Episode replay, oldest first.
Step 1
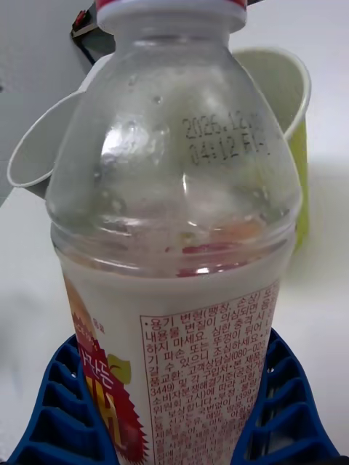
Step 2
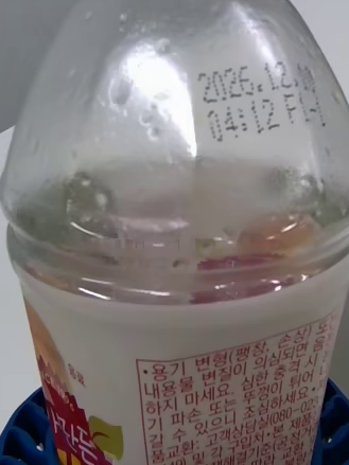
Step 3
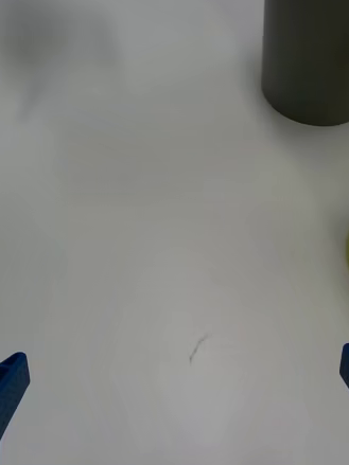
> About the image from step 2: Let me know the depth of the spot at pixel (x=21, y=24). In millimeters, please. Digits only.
997
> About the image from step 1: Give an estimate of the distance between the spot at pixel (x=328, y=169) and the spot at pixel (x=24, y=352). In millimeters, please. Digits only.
639
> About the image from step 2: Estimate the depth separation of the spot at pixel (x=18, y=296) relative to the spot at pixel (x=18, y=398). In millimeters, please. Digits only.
71
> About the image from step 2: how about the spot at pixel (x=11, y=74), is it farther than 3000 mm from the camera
no
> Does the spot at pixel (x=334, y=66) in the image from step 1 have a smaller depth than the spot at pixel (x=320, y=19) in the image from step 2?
yes
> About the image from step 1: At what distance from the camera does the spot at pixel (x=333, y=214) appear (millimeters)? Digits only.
412
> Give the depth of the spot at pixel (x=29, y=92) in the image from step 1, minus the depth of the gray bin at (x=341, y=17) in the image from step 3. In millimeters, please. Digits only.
1118
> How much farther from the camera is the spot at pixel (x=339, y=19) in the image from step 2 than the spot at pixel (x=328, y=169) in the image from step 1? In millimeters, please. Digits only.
220
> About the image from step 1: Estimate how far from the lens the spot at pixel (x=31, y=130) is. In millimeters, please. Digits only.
516
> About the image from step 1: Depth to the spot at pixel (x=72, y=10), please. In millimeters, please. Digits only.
1639
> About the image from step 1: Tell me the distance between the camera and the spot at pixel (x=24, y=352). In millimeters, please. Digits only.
551
